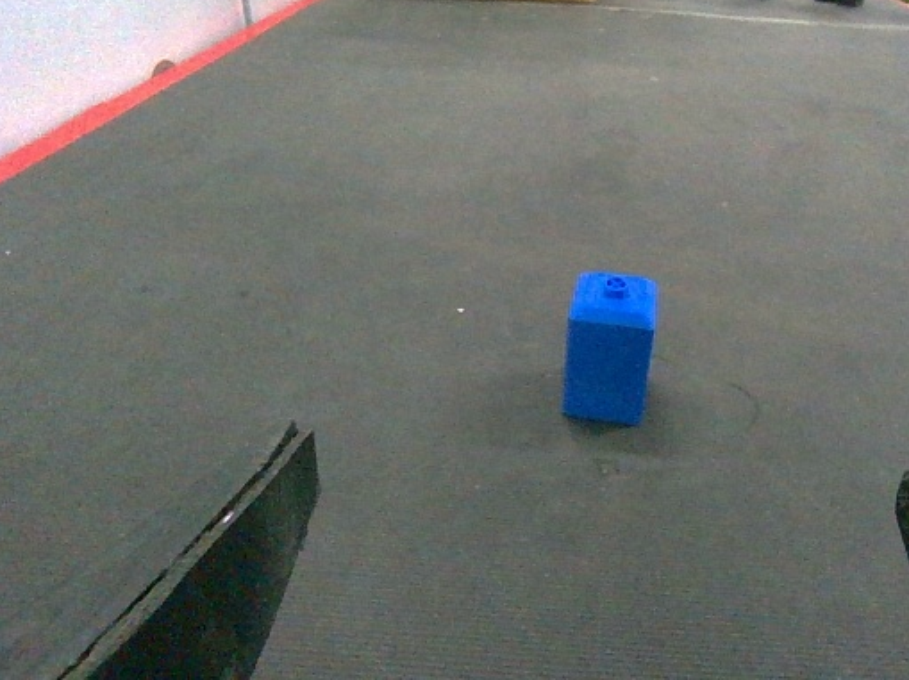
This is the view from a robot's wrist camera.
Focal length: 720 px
(1) Horizontal position check: is the blue crate located at column 615, row 306 right or left of the red border strip in the image?
Solution: right
(2) Is the blue crate located at column 615, row 306 too wide to fit between the fingers when they open to 6 centimetres? Reply YES or NO.
Solution: NO
(3) To be placed on the red border strip, does the blue crate located at column 615, row 306 have to go down or up in the frame?
Solution: up
(4) Seen from the camera, does the blue crate located at column 615, row 306 appear farther or closer than the red border strip?
Solution: closer
